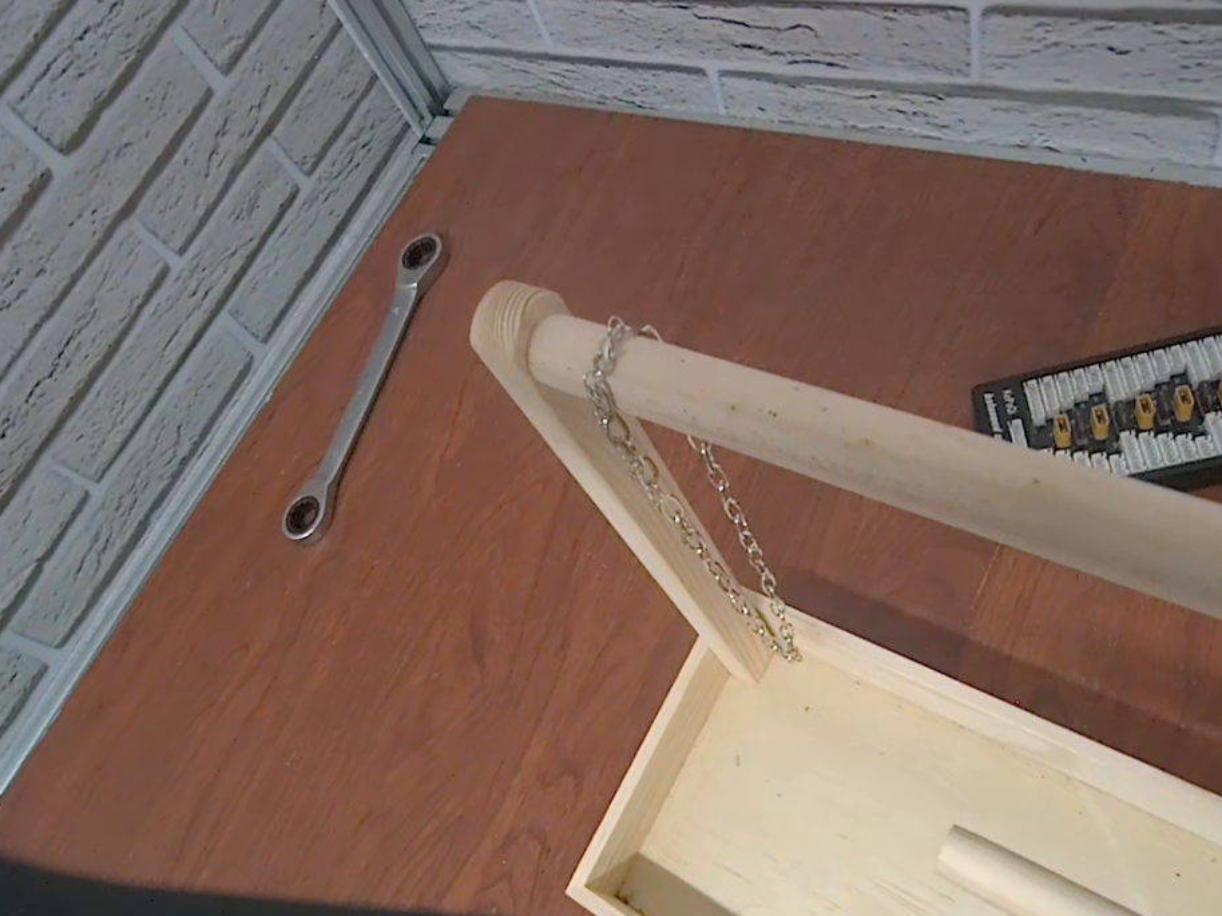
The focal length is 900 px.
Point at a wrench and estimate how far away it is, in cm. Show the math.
Position in the image: (308, 515)
Edge pixels: (296, 541), (434, 235)
Apparent size = sqrt((434 - 296)^2 + (541 - 235)^2) = 336 px
Actual size ≈ 22.4 cm
Distance from the camera = focal length * actual size / apparent size = 900 * 22.4 / 336 = 60.0 cm
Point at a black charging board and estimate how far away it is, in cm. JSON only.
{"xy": [1217, 404], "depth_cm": 40.1}
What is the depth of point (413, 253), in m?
0.640
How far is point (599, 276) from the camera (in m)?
0.577
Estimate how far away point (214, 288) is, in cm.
66.2
